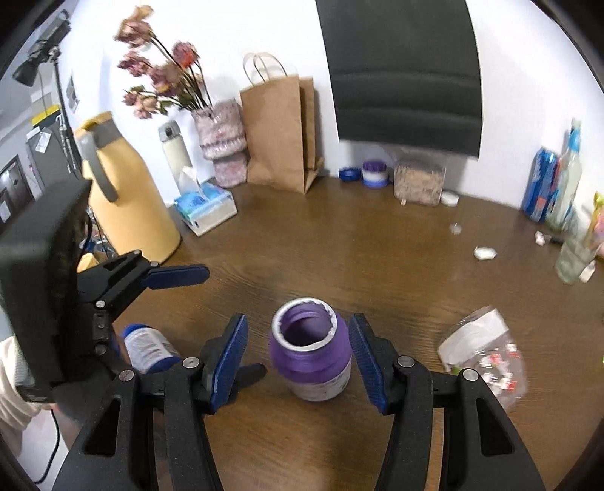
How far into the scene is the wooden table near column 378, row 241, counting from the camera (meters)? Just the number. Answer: 0.347
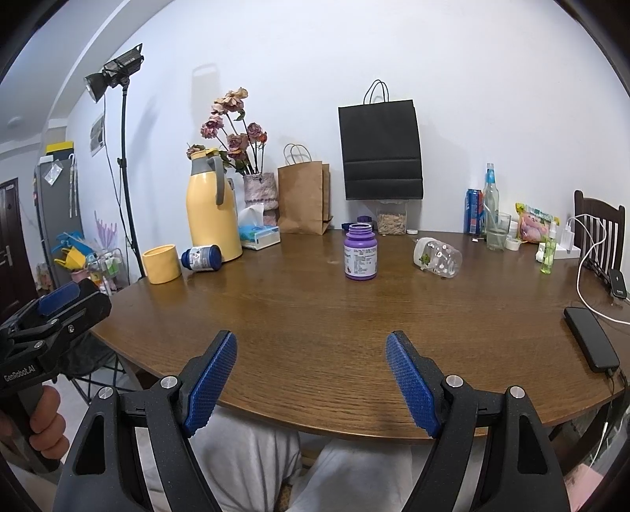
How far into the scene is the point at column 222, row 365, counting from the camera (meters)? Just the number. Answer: 0.094
